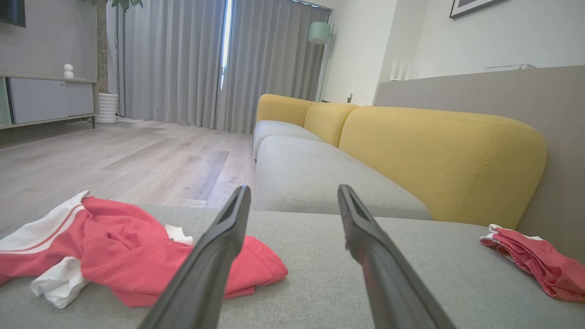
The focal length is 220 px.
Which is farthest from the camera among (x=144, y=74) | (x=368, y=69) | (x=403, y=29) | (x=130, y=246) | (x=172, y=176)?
(x=144, y=74)

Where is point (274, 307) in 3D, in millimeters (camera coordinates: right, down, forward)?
(-19, 140, 233)

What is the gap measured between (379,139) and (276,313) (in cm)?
114.6

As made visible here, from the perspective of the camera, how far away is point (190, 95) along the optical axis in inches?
132.42

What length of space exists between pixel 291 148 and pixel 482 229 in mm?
834

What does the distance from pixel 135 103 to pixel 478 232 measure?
409.5 cm

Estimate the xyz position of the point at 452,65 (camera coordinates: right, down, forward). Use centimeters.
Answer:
(107.2, -73.9, 145.9)

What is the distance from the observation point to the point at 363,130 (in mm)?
1400

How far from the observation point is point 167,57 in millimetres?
3161

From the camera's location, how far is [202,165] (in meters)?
1.802

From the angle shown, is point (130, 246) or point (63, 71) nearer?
point (130, 246)

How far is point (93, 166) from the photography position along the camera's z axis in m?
1.415

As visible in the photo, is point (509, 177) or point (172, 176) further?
point (172, 176)

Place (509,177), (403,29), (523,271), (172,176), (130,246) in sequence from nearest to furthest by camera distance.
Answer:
(130,246) → (523,271) → (509,177) → (172,176) → (403,29)

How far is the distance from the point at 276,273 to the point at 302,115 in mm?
2726

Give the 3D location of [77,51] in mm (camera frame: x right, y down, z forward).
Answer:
(-2397, -1376, 2339)

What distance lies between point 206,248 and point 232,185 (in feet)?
4.852

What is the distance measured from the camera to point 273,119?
112.63 inches

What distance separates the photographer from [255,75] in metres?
3.451

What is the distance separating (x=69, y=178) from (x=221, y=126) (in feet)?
8.285

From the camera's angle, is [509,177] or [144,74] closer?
[509,177]

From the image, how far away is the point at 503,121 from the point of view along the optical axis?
687mm

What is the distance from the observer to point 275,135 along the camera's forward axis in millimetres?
1587
